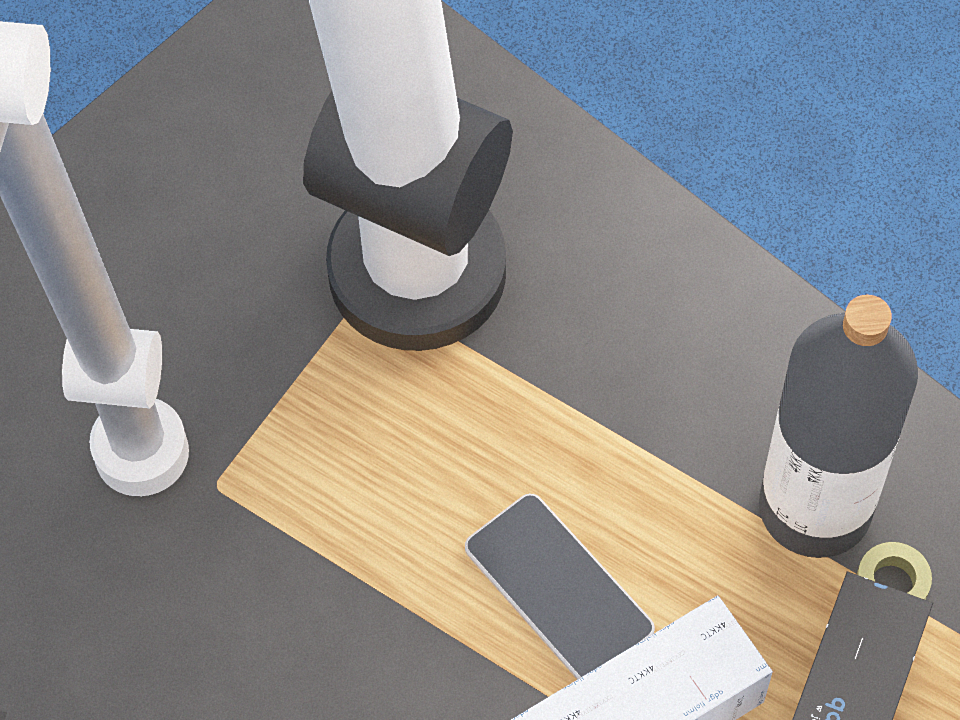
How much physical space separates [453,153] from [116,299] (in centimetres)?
26.9

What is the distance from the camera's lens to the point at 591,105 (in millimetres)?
2968

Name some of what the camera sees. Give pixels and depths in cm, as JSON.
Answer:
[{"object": "bottle", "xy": [837, 429], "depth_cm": 162.2}]

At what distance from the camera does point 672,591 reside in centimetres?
181.0

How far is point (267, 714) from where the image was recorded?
177.1cm

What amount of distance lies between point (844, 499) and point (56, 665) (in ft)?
1.966

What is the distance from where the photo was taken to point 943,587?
1809 millimetres

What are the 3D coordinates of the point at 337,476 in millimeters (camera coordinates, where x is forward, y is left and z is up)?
(1857, 111, -91)

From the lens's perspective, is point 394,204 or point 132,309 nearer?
point 394,204

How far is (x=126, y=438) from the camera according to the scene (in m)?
1.791

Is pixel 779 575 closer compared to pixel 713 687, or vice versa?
pixel 713 687

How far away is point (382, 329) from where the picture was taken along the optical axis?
1881mm

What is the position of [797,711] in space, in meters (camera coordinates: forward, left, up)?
(1.682, -0.224, -0.248)

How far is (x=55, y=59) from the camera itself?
3011 mm

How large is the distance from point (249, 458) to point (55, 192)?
0.465 metres

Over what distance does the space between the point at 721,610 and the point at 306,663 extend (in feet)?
1.032

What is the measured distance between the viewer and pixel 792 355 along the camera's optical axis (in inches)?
64.40

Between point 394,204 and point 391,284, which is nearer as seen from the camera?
point 394,204
